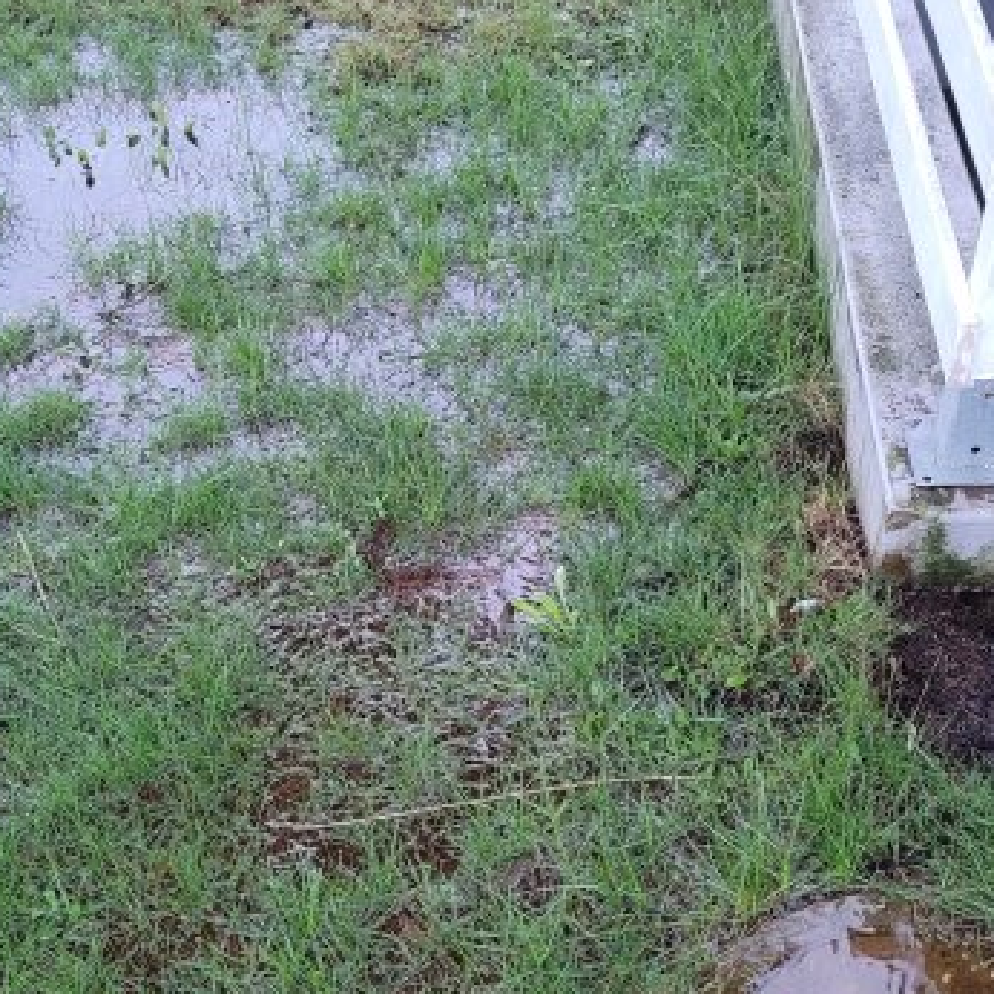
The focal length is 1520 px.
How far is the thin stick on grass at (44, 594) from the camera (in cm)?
307.8
